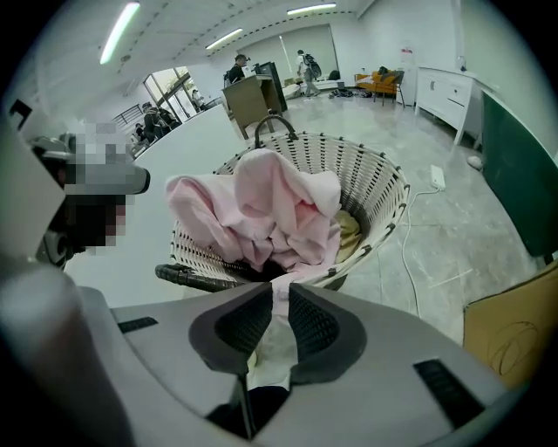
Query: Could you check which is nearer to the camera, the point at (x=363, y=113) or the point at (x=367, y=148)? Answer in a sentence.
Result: In the depth comparison of the point at (x=363, y=113) and the point at (x=367, y=148), the closer one is the point at (x=367, y=148).
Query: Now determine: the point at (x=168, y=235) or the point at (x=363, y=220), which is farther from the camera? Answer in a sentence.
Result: Comparing the point at (x=363, y=220) and the point at (x=168, y=235), the more distant object is the point at (x=168, y=235).
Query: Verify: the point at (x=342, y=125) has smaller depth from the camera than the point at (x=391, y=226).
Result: No
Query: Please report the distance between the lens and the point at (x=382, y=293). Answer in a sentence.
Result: The z-distance from the camera to the point at (x=382, y=293) is 36.8 centimeters.
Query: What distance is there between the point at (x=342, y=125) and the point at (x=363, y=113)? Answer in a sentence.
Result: Between the point at (x=342, y=125) and the point at (x=363, y=113), the distance is 66.5 centimeters.
